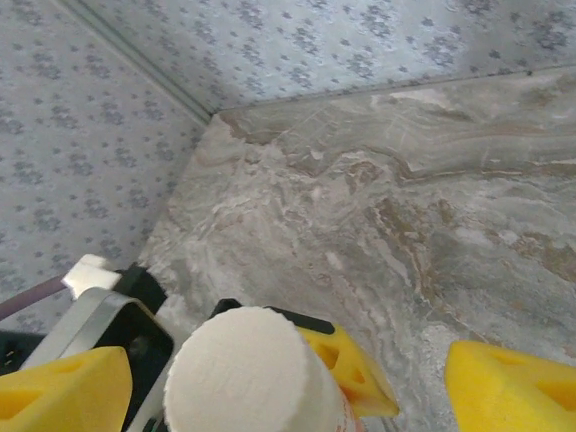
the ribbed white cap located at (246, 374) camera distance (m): 0.09
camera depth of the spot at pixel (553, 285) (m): 0.33
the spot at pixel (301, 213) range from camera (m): 0.54
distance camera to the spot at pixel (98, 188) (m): 0.74
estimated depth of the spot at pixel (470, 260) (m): 0.38
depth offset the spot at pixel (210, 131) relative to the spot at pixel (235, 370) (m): 0.72
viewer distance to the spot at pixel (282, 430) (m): 0.08
